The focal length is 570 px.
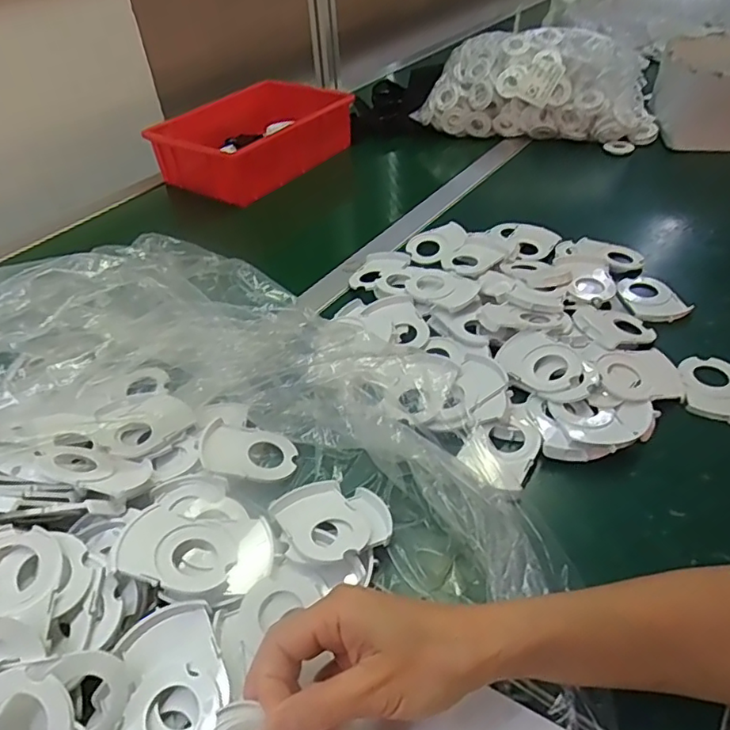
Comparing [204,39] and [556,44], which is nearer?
[556,44]

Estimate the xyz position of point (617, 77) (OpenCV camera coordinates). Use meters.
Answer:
(0.375, -0.427, 0.844)

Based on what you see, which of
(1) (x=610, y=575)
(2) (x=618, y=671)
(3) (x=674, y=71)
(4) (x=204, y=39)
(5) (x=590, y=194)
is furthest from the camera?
(4) (x=204, y=39)

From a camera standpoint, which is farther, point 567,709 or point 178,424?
point 178,424

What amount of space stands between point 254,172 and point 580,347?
52.4 centimetres

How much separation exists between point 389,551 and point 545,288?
0.34m

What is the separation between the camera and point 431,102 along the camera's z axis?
92.8 cm

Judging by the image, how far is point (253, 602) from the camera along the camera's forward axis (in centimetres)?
36.8

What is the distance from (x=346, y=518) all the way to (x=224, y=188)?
1.848 ft

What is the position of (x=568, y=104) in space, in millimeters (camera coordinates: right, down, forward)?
(309, -395, 861)

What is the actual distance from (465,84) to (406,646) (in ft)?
2.83

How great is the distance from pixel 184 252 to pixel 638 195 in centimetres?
70.4

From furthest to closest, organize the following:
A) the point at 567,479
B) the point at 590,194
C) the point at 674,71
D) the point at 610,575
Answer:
the point at 590,194 → the point at 674,71 → the point at 567,479 → the point at 610,575

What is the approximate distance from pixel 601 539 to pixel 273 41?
1.51 m

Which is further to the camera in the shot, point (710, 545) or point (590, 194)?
point (590, 194)

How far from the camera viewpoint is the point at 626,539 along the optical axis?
0.41 metres

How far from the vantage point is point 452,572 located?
0.39 metres

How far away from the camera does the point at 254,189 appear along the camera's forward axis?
0.82 meters

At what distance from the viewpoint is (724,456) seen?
44.7cm

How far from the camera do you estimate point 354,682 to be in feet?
0.91

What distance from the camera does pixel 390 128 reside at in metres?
0.98

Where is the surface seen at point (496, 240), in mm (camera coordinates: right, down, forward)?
(160, -152, 691)

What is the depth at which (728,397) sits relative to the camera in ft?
1.62
